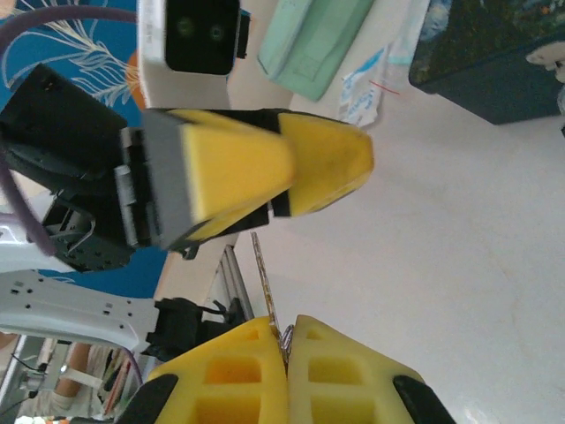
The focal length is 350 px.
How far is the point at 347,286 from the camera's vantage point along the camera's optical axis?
34.1cm

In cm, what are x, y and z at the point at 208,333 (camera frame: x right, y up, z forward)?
(-10.9, -18.8, 52.8)

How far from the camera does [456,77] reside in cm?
18.4

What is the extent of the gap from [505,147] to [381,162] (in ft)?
0.432

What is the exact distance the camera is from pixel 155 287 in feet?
2.708

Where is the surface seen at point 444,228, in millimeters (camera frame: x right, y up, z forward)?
(120, -13, 252)

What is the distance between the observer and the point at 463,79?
7.24 inches

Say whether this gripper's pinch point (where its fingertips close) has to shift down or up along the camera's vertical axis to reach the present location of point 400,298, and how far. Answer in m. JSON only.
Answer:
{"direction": "down", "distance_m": 0.035}

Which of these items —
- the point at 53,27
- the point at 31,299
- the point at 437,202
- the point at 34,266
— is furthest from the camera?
the point at 53,27

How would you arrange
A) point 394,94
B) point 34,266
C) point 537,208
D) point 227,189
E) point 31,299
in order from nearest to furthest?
point 227,189 < point 537,208 < point 34,266 < point 394,94 < point 31,299

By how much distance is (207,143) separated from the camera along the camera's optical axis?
116 mm

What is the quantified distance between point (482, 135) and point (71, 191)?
284mm

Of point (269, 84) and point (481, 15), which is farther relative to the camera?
point (269, 84)

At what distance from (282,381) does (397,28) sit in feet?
1.433

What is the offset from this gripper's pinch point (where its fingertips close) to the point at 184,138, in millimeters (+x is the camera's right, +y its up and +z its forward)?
(-34, 59, 24)

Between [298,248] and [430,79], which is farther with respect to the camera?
[298,248]

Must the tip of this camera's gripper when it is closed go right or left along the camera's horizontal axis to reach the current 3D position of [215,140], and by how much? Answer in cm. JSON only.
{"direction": "left", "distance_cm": 2.3}

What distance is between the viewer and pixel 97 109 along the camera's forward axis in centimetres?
21.7

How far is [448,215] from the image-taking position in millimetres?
252

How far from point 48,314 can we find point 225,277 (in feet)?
1.237

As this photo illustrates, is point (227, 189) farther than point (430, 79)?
No

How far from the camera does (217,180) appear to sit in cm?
11.7

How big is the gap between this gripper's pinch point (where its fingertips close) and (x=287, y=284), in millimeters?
380

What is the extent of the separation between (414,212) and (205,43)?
0.670ft

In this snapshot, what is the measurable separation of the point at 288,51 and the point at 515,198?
15.37 inches

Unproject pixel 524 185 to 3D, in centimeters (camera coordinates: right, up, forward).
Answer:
(14.7, 1.5, 20.6)

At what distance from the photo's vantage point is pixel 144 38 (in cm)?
17.1
